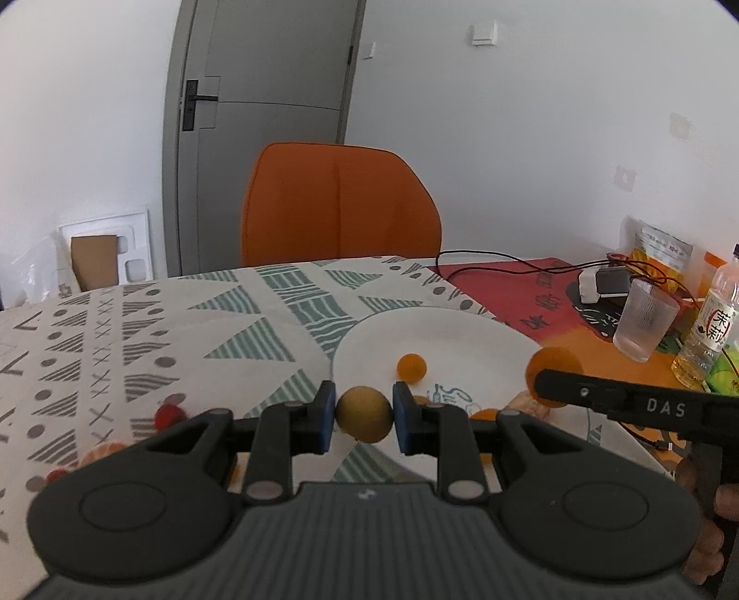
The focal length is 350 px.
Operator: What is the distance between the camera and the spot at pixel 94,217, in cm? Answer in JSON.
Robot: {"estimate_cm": 111.7}
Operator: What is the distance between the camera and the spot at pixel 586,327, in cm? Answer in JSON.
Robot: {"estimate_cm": 44.6}
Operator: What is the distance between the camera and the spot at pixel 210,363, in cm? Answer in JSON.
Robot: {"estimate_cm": 26.4}
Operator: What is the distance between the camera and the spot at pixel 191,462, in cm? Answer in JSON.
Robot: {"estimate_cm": 6.3}
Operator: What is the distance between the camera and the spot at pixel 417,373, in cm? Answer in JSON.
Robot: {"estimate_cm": 27.2}
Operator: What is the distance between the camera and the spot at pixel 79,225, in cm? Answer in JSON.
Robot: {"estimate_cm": 107.6}
